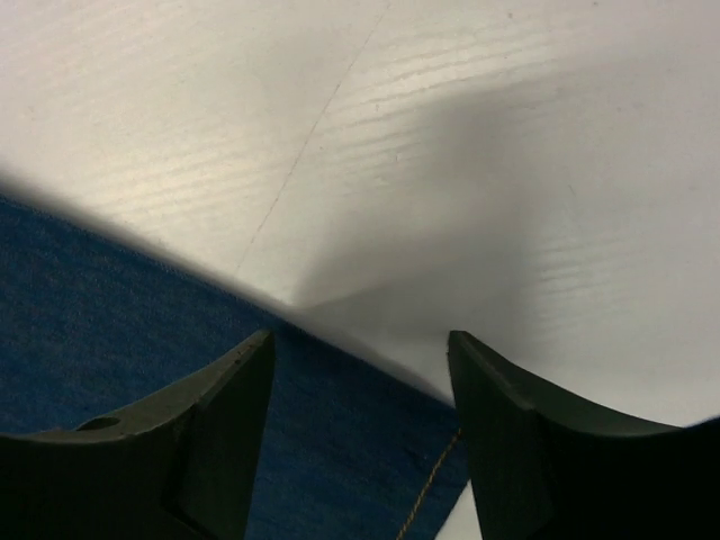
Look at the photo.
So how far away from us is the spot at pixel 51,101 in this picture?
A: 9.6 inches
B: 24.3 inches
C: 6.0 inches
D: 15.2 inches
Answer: C: 6.0 inches
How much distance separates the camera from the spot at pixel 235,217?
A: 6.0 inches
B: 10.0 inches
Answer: A: 6.0 inches
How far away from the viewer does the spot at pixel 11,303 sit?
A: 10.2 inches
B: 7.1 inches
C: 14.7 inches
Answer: B: 7.1 inches
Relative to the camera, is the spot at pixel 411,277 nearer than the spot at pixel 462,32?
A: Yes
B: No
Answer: B: No
